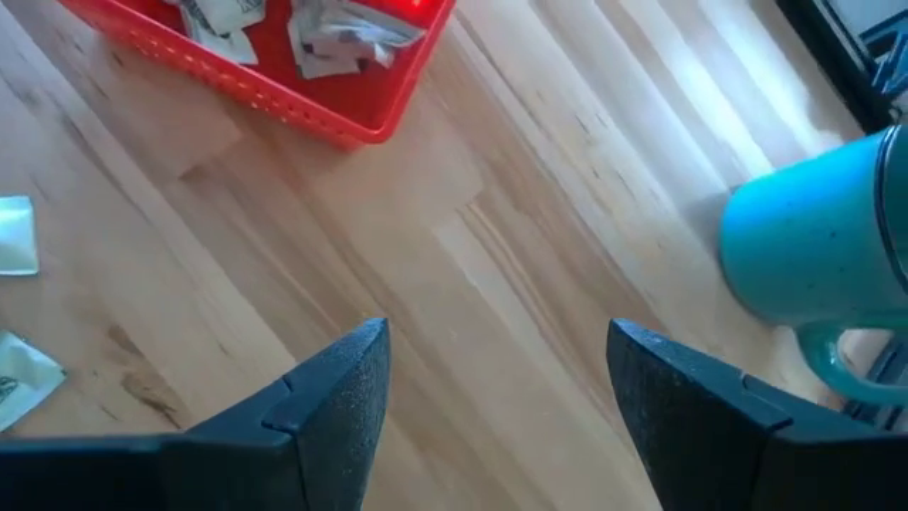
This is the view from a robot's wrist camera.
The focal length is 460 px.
Query: Could you tell me the side and height adjustment to line the gripper up with the red basket near (136, 23)? Report lengths in cm. Format: JSON Use signs: + is left and down.
Result: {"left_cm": 12.1, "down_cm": -7.6}
Query: Sideways and up-down adjustment to point the claw at the crinkled packet near (33, 375)? Report lengths in cm. Format: JSON Positive means left and down.
Result: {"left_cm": 17.5, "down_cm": 4.8}
Query: Please report the distance between the lens and the red basket near (136, 23). Report lengths in cm. Format: JSON
Result: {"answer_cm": 15.4}
Query: Project the fingertip-to-crinkled packet near (33, 375) vector onto the approach axis: how long is it? Report lengths in cm. Format: JSON
Result: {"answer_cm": 5.1}
